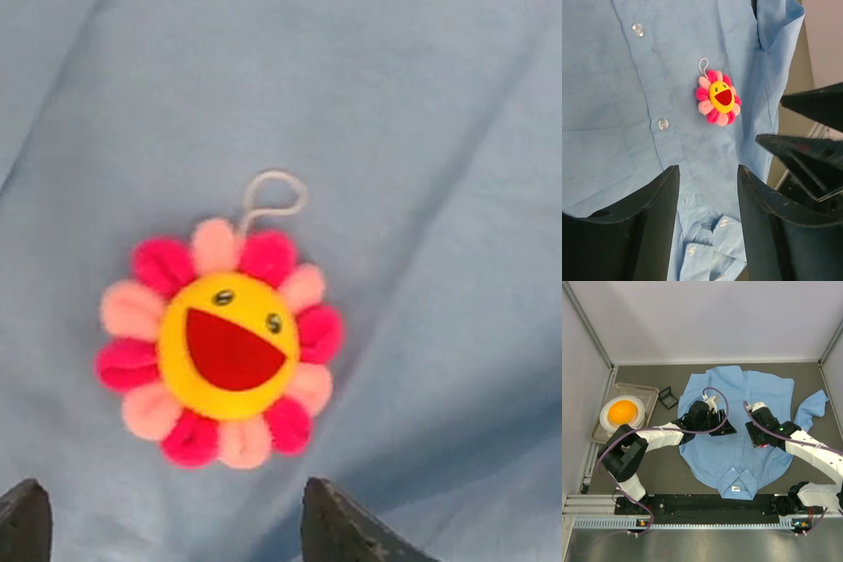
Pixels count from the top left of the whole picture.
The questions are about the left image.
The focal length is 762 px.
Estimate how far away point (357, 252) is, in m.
0.22
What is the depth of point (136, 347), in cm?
20.6
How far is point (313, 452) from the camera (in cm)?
23.5
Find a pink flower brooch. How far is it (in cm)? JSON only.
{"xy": [221, 344], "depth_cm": 20.5}
